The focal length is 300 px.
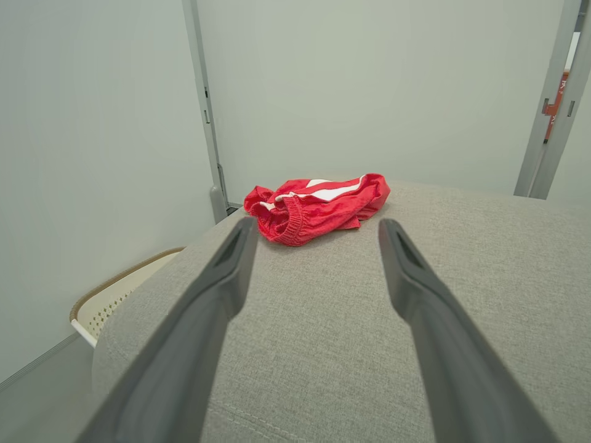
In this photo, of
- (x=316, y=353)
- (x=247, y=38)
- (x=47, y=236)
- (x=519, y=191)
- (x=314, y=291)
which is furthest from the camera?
(x=247, y=38)

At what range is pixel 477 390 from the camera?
0.056m

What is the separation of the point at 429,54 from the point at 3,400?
1186 mm

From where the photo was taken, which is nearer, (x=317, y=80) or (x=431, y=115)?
(x=431, y=115)

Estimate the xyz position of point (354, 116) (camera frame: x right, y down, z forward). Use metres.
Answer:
(0.173, -0.309, 0.864)

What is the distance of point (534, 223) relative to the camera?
402 millimetres

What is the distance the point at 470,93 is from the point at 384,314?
682 millimetres

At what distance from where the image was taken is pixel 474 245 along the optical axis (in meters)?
0.364

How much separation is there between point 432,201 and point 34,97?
70.1 cm

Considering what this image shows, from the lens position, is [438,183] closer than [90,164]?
No

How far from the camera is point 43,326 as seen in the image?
24.13 inches

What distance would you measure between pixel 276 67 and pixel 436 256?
2.574ft

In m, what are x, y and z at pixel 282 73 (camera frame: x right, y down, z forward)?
(-0.040, -0.453, 0.901)

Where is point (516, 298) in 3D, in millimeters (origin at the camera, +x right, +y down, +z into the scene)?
(218, 77, 287)

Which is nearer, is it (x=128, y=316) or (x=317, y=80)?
(x=128, y=316)

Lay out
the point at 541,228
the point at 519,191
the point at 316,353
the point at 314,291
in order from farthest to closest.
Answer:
the point at 519,191
the point at 541,228
the point at 314,291
the point at 316,353

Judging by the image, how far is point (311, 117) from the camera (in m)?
0.925

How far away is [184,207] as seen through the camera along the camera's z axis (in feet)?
2.808

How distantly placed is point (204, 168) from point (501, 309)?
802mm

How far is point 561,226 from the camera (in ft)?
1.291

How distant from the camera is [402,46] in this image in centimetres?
73.0

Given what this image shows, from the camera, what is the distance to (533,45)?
0.616 m

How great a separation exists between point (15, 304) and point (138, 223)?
0.913 ft
